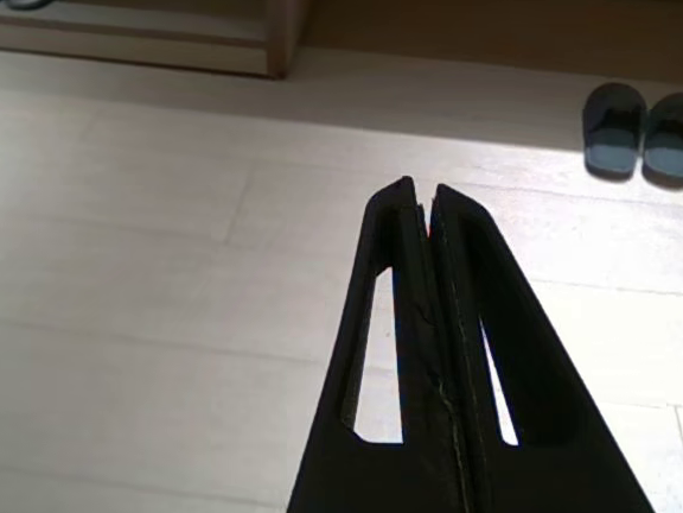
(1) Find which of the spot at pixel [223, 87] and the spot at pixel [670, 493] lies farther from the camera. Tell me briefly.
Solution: I'd go with the spot at pixel [223, 87].
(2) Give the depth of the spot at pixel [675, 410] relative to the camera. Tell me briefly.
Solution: The camera is 0.907 meters from the spot at pixel [675, 410].
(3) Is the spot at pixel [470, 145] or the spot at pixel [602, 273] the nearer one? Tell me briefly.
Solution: Should be the spot at pixel [602, 273].
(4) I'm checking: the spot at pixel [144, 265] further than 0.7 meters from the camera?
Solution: Yes.
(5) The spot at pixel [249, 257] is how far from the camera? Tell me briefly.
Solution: Looks like 1.075 meters.
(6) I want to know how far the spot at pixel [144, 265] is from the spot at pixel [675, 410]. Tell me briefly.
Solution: Looks like 0.709 meters.
